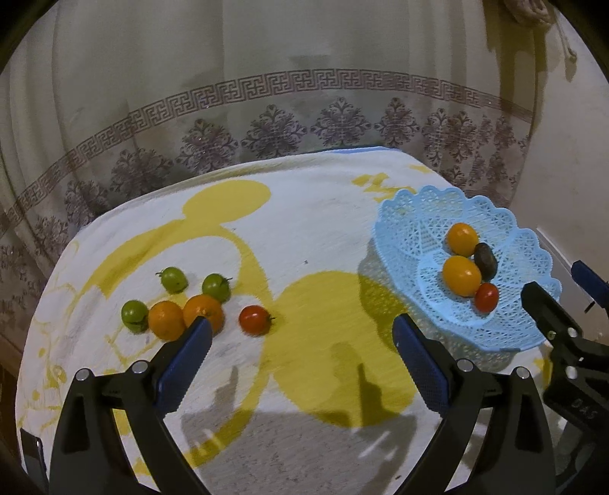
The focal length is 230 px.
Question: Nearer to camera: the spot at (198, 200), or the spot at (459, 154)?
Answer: The spot at (198, 200)

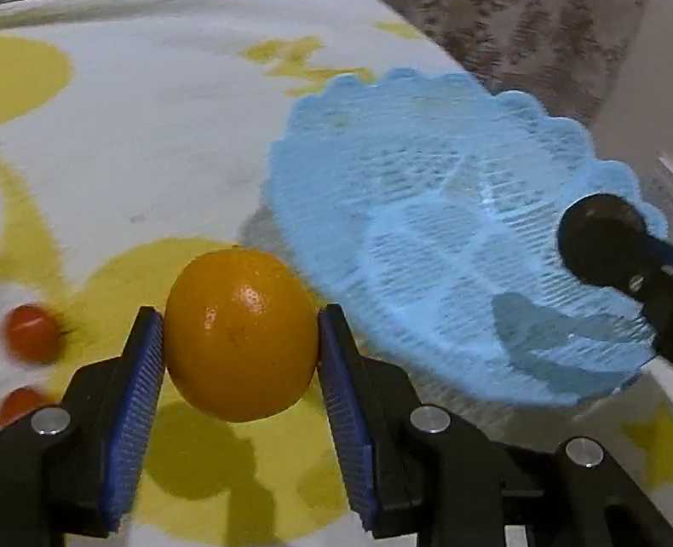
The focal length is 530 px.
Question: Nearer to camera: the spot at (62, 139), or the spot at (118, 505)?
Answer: The spot at (118, 505)

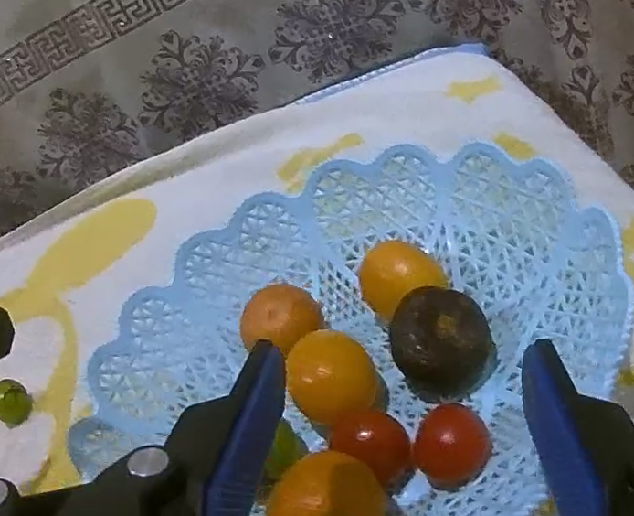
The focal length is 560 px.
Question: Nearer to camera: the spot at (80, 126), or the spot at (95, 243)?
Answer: The spot at (95, 243)

